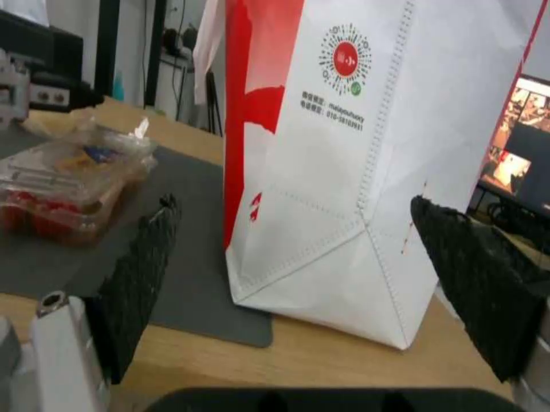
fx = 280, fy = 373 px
Q1. How far apart, point to point, are the point at <153, 62> and the point at <450, 216>? Measure in cm. A rough figure will do. Number only.
A1. 148

Q2. depth of the point at <337, 284>
Measure in cm. A rough figure will do. Number only.
A2. 28

Q3. Are the camera and the point at <407, 205> more than 40 cm apart?
A3. No.

Q4. Measure the straight-line distance from the point at <407, 205> to the point at <85, 344>. Measure in cm. A rough figure will do. Number only.
A4. 26

Q5. Please give distance of the point at <337, 284> from the point at <179, 100>. Measure in cm. A rough figure will do. Number only.
A5. 188

Q6. Guess how far the point at <85, 344> is from the lens. Measure in cm. A rough figure will do. Number only.
A6. 7

